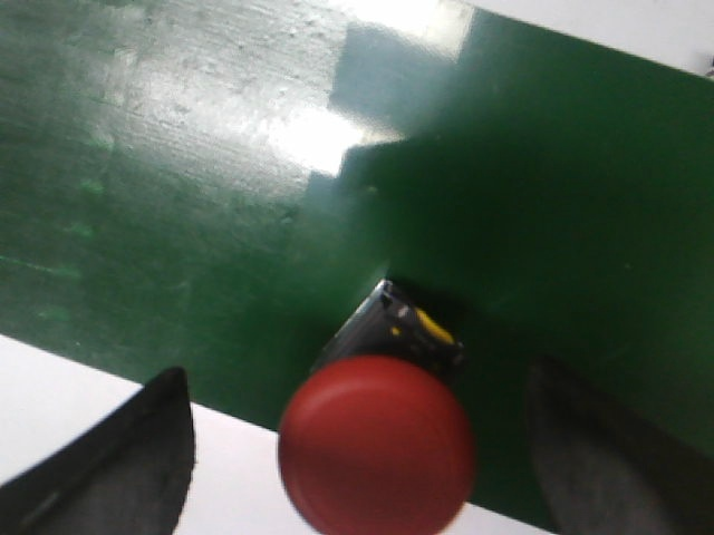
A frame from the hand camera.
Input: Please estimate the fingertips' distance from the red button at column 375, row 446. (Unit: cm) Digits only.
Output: 0.8
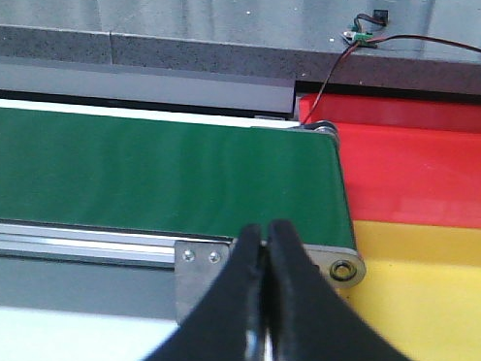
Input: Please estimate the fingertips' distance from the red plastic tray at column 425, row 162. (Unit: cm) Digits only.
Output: 44.7
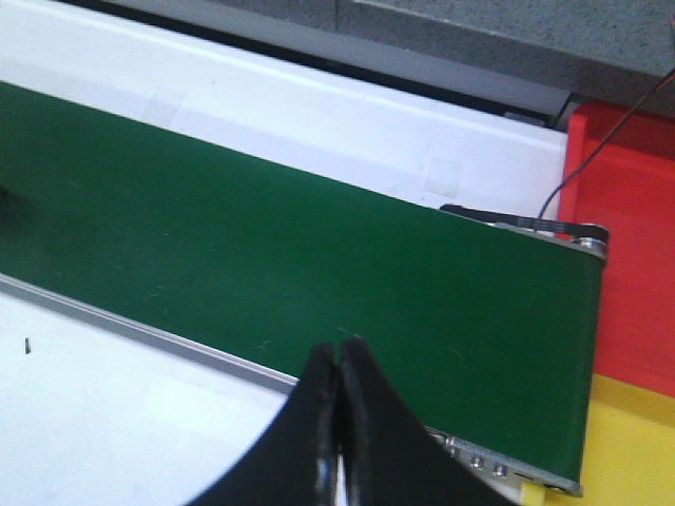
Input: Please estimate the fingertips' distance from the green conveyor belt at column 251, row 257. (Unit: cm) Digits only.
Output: 24.6
